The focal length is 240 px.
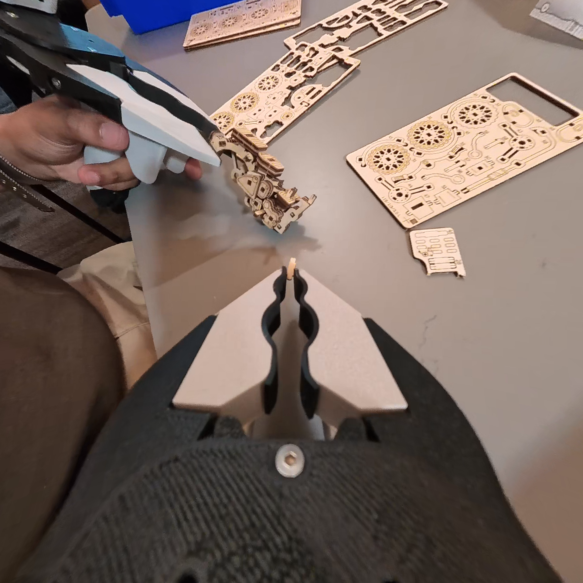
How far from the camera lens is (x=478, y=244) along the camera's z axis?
166 millimetres

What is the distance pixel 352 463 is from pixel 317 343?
0.038 meters

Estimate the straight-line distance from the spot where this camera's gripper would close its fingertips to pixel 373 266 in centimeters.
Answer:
6.2

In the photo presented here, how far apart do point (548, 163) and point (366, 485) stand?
254 mm

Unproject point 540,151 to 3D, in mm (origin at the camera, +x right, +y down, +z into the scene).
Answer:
(185, -104, 181)

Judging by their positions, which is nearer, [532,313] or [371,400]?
[371,400]

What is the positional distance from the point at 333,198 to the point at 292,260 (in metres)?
0.087

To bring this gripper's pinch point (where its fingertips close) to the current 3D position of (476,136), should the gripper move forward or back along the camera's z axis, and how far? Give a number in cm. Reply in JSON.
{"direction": "forward", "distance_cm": 4.5}

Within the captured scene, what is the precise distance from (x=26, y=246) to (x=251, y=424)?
190.3 cm

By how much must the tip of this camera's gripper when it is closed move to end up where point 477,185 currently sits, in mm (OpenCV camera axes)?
(138, -64, 28)

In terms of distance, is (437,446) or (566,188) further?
(566,188)

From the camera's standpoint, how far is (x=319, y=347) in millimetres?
81

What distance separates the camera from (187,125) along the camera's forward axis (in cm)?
17.1

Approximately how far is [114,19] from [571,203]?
2.362 ft

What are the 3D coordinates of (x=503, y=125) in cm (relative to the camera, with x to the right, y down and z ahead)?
(17.0, -13.3, 19.7)

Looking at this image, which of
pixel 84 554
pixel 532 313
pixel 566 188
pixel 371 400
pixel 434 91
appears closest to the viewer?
pixel 84 554

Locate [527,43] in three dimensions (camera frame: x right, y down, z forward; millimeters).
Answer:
(220, -232, 229)

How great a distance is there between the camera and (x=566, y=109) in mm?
192

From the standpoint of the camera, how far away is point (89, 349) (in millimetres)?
224

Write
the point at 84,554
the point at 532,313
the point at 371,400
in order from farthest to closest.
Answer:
the point at 532,313 → the point at 371,400 → the point at 84,554

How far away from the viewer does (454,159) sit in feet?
0.634

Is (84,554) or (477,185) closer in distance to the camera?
(84,554)

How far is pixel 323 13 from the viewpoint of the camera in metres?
0.317

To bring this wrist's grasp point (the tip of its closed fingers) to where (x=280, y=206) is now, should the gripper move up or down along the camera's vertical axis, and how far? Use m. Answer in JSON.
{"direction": "up", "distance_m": 0.048}

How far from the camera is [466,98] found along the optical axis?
0.214 meters

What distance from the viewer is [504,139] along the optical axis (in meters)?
0.191

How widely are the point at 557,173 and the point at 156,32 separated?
1.840 feet
